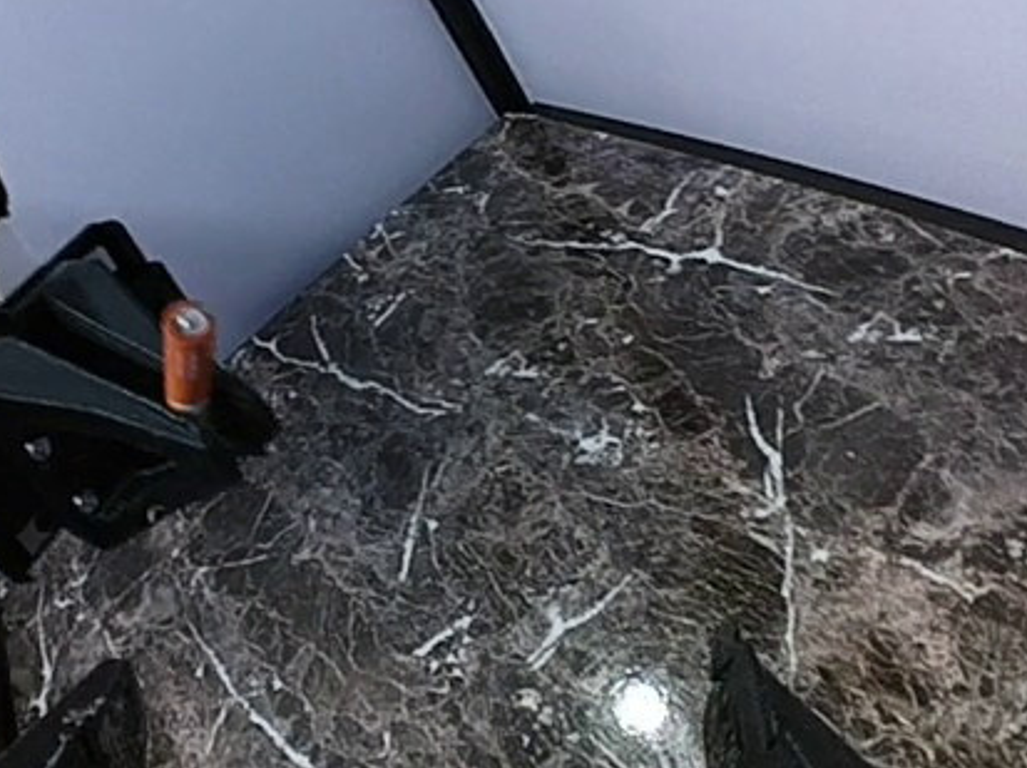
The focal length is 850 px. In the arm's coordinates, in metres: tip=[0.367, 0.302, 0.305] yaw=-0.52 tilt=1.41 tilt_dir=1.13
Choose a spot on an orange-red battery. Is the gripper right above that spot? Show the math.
Orange-red battery: pixel (187, 324)
Where the gripper would land: below the picture
Offset right in the picture ≈ -0.046 m
Offset up in the picture ≈ 0.084 m
Picture right, in the arm's axes = (cos(yaw), sin(yaw)) = (cos(-0.52), sin(-0.52)) = (0.868, -0.497)
Picture up, in the arm's axes = (-sin(yaw), cos(yaw)) = (0.497, 0.868)
Move = offset right * picture right + offset up * picture up = -0.046 * (0.868, -0.497) + 0.084 * (0.497, 0.868) = (0.002, 0.096) m
New position = tip + move = (0.367, 0.302) + (0.002, 0.096) = (0.369, 0.398) m
Distance to move = sqrt(0.002^2 + 0.096^2) = 0.096 m
Lined up (within 0.02 m)? 0.096 >= 0.02, so no
